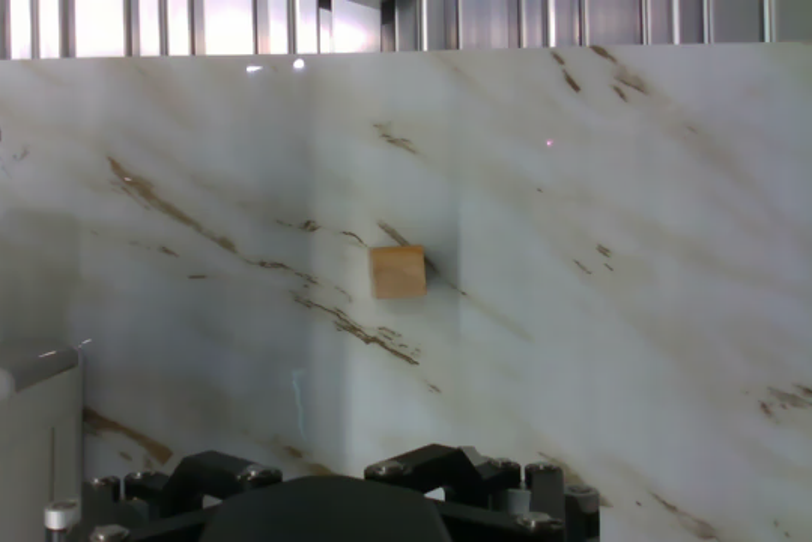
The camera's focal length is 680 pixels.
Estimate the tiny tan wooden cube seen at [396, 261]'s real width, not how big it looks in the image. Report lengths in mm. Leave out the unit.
32
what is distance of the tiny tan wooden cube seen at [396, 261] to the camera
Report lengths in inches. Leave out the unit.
15.7
